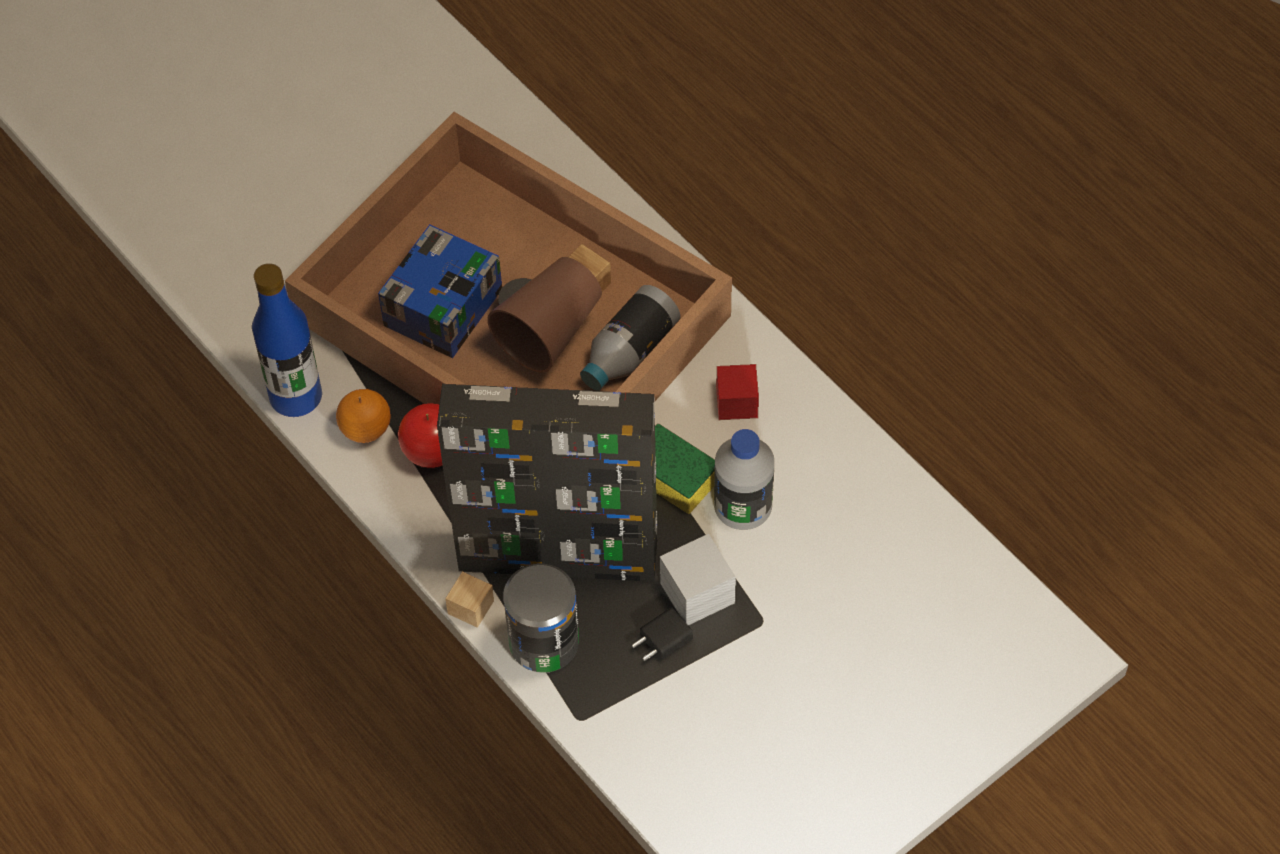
Operator: How far away from the viewer does the sponge @ column 681, row 470 sit, in m?
Robot: 2.85 m
Operator: What's the difference between how far pixel column 1253, row 402 is and how far the can @ column 541, row 617 is from the camera, in m?
Robot: 1.24 m
Operator: Estimate the distance from the camera to the box @ column 440, row 291. Use m.
Robot: 2.94 m
Operator: Say the depth of pixel column 537, row 376. Use m.
Robot: 2.96 m
